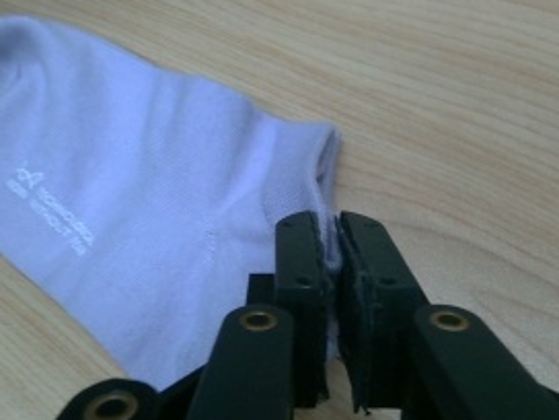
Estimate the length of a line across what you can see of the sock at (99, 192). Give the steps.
Physical size: about 8.0 cm
Endpoints: (24, 275), (206, 78)
Size in the image = sqrt((206 - 24)^2 + (275 - 78)^2) = 268 px
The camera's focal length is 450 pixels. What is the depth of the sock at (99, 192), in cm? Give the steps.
Distance = focal length * physical size / size in the image = 450 * 8.0 / 268 = 13.4 cm
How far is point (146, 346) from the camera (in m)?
0.097
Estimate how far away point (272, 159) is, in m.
0.119
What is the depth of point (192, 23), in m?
0.179
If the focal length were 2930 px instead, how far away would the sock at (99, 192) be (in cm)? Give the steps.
Distance = focal length * physical size / size in the image = 2930 * 8.0 / 268 = 87.5 cm
